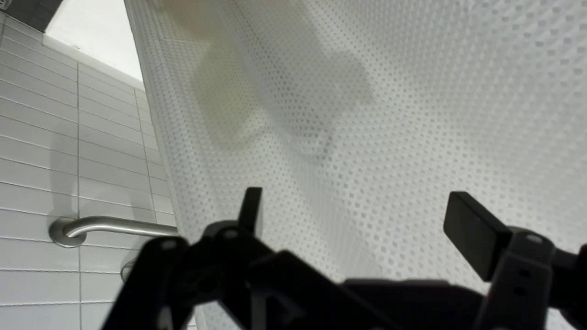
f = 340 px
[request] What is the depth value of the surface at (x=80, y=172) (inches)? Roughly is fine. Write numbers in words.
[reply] Thirty-nine inches
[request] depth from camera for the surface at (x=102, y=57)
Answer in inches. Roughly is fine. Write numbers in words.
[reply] Fifty-five inches
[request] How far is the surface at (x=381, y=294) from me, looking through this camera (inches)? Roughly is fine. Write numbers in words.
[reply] Four inches
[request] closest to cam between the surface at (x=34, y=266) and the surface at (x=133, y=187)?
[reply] The surface at (x=34, y=266)
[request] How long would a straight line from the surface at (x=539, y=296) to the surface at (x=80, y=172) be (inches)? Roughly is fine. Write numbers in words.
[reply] Forty-four inches
